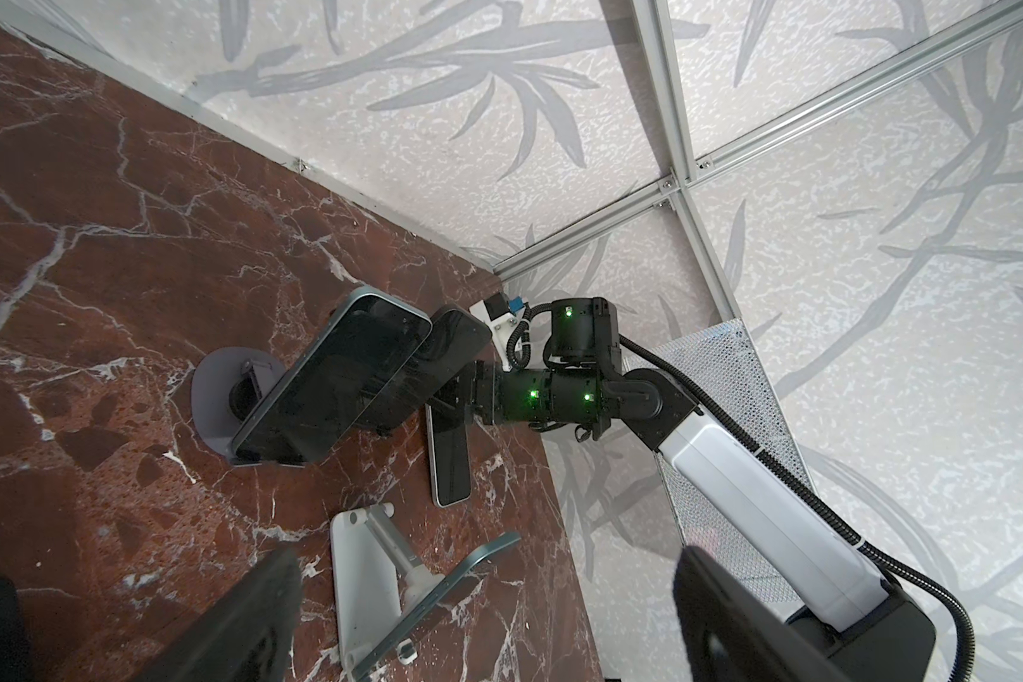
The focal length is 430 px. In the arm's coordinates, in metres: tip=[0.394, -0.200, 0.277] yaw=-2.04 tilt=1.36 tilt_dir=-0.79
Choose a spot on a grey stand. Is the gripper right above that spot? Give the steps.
Grey stand: pixel (226, 365)
Spot straight below the gripper: (29, 667)
Error right in the image ≈ 0.022 m
Error up in the image ≈ 0.179 m
Image right, in the arm's axes = (cos(yaw), sin(yaw)) = (cos(-2.04), sin(-2.04)) = (-0.452, -0.892)
Image up, in the arm's axes = (-sin(yaw), cos(yaw)) = (0.892, -0.452)
Move = error right × image right + error up × image up = 0.022 × (-0.452, -0.892) + 0.179 × (0.892, -0.452) = (0.150, -0.101) m
New position = tip + move = (0.394, -0.200) + (0.150, -0.101) = (0.544, -0.301) m
Length of the move = √(0.150² + (-0.101)²) = 0.181 m
Lined up (within 0.02 m)? 0.181 ≥ 0.02, so no
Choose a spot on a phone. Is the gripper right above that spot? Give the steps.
Phone: pixel (373, 333)
Spot straight below the gripper: (29, 667)
Error right in the image ≈ 0.048 m
Error up in the image ≈ 0.160 m
Image right, in the arm's axes = (cos(yaw), sin(yaw)) = (cos(-2.04), sin(-2.04)) = (-0.452, -0.892)
Image up, in the arm's axes = (-sin(yaw), cos(yaw)) = (0.892, -0.452)
Move = error right × image right + error up × image up = 0.048 × (-0.452, -0.892) + 0.160 × (0.892, -0.452) = (0.121, -0.115) m
New position = tip + move = (0.394, -0.200) + (0.121, -0.115) = (0.515, -0.315) m
Length of the move = √(0.121² + (-0.115)²) = 0.167 m
Lined up (within 0.02 m)? 0.167 ≥ 0.02, so no
